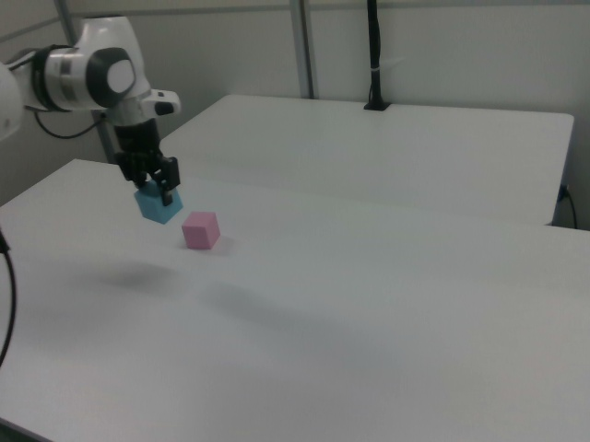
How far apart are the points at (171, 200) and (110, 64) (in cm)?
30.6
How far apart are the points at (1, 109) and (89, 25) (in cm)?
30.1
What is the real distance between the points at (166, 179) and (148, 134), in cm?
8.7
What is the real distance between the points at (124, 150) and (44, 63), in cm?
20.8
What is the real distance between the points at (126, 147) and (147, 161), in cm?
4.6
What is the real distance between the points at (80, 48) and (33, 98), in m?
0.108
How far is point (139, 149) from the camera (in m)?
1.013
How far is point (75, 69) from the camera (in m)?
0.846
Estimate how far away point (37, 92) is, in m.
0.874
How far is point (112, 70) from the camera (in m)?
0.866
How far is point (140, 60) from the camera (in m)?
0.958
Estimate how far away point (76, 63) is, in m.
0.848
